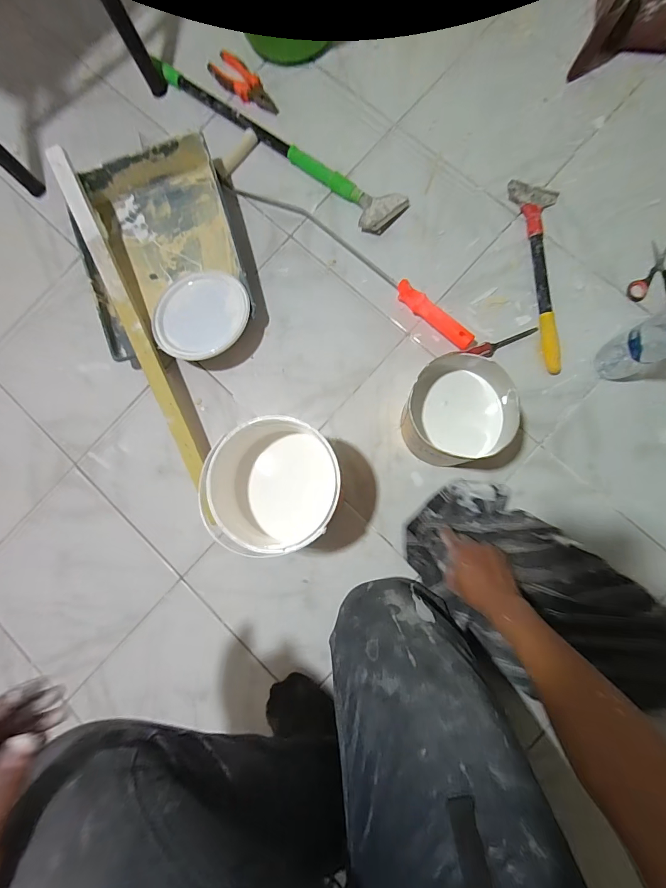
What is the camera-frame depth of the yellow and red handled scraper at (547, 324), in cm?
68.9
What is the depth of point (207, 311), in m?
0.695
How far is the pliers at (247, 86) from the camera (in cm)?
79.2
